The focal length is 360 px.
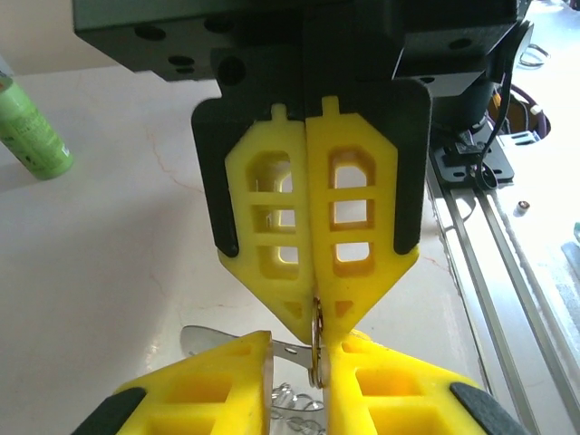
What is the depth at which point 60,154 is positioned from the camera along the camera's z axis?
16.53 inches

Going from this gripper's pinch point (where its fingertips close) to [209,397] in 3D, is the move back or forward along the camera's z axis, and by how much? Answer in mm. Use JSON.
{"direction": "back", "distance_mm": 20}

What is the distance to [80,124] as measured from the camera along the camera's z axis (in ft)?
1.622

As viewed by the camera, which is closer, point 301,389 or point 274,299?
point 274,299

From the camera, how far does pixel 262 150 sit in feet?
0.263

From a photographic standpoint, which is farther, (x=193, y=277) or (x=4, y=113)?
(x=4, y=113)

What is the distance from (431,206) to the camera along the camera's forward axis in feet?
1.105

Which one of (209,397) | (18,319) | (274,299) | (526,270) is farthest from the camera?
(18,319)

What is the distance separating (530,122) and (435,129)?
11.6 centimetres

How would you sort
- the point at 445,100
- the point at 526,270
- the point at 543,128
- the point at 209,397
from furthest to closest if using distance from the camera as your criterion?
the point at 543,128, the point at 445,100, the point at 526,270, the point at 209,397

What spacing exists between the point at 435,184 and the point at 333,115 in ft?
1.017

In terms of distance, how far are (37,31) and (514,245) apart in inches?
32.06

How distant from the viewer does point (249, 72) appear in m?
0.078

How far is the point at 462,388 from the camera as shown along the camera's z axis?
0.063 meters

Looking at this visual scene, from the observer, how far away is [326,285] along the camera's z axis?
0.091 metres

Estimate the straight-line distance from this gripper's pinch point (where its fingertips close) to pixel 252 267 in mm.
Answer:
25

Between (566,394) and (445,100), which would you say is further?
(445,100)

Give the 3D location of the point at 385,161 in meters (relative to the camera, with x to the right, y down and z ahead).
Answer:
(0.021, -0.012, 0.077)

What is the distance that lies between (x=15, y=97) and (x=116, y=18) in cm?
38.4

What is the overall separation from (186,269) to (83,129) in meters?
0.301

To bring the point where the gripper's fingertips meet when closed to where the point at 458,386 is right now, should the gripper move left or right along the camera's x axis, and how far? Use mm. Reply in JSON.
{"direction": "right", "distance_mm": 29}

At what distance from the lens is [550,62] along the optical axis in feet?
1.500

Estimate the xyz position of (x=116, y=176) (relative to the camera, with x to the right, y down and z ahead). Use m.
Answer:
(-0.204, -0.048, 0.416)

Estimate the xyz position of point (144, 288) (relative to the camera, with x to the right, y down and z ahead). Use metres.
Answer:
(-0.130, 0.064, 0.315)

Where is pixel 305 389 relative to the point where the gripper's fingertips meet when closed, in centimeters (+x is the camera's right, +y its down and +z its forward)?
(0.9, 8.6, 15.5)

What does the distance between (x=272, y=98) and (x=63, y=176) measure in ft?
1.453

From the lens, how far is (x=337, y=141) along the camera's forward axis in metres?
0.077
